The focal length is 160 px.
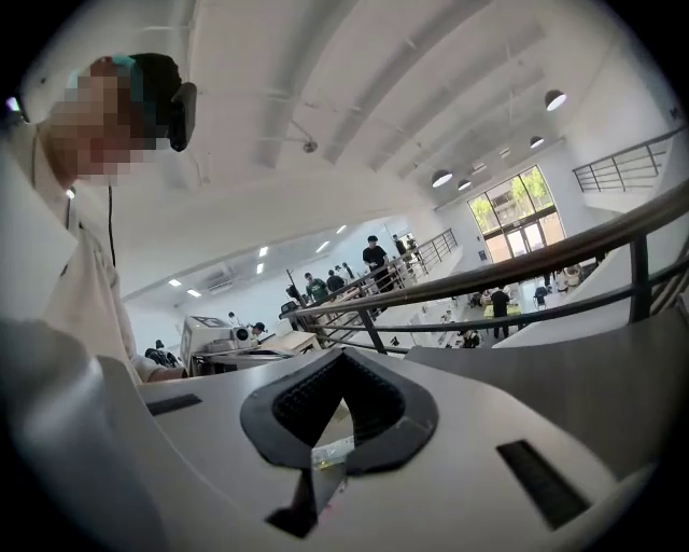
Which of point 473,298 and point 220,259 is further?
point 473,298

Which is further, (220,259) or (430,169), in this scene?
(430,169)

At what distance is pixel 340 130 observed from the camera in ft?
8.394

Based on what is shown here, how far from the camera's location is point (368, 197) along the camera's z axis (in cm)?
386.4

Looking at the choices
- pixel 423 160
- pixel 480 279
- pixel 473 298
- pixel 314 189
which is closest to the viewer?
pixel 480 279

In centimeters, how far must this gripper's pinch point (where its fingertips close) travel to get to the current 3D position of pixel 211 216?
283.2

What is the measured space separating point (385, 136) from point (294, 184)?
94.42 inches

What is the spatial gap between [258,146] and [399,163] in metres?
3.879

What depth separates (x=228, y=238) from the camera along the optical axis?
6.713 feet

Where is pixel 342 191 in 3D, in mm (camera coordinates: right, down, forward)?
(-81, -1808, 3444)

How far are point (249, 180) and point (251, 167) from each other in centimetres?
22.9

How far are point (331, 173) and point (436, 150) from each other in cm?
329.7

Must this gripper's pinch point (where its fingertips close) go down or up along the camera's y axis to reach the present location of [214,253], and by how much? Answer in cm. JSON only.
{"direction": "up", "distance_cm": 30.2}

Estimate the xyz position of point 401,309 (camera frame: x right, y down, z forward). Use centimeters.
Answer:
(121.2, 84.9, 346.7)

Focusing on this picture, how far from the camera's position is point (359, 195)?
3.703 m

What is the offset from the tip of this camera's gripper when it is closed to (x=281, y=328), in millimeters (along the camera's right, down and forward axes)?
(-1057, 873, 2378)

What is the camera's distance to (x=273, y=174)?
8.445 feet

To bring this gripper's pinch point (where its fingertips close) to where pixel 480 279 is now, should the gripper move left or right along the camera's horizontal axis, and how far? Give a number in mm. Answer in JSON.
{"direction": "right", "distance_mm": 510}

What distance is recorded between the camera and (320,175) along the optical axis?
3182 millimetres

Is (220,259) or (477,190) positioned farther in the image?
(477,190)

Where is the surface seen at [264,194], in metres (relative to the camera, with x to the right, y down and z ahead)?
(-1.401, -1.315, 2.455)

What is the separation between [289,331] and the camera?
2493 millimetres

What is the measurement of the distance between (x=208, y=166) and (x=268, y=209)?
113.5 centimetres

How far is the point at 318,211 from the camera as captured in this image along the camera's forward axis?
300.9cm

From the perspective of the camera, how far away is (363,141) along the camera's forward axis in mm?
3025

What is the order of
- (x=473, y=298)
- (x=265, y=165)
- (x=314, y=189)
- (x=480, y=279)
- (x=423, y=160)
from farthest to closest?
(x=473, y=298)
(x=423, y=160)
(x=314, y=189)
(x=265, y=165)
(x=480, y=279)

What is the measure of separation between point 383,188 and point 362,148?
1.355 metres
